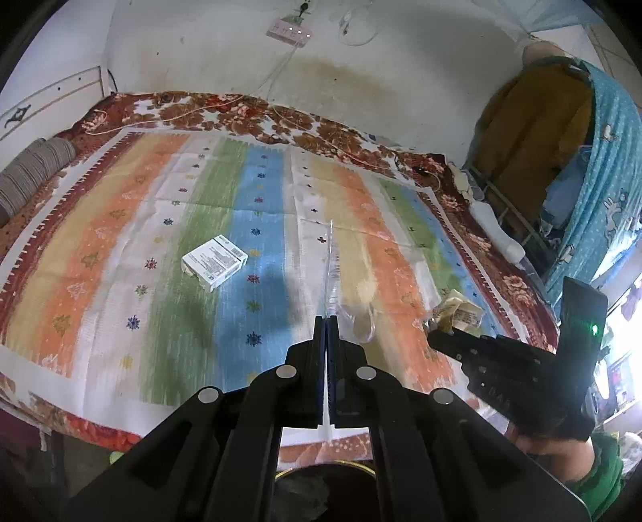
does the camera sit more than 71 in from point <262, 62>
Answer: No
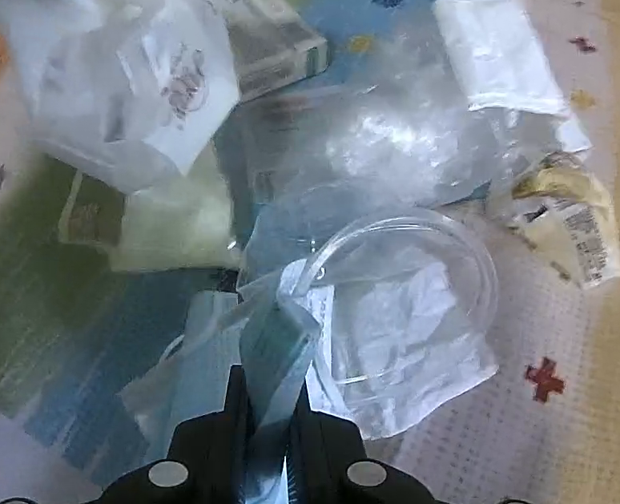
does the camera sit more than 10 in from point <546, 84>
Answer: No
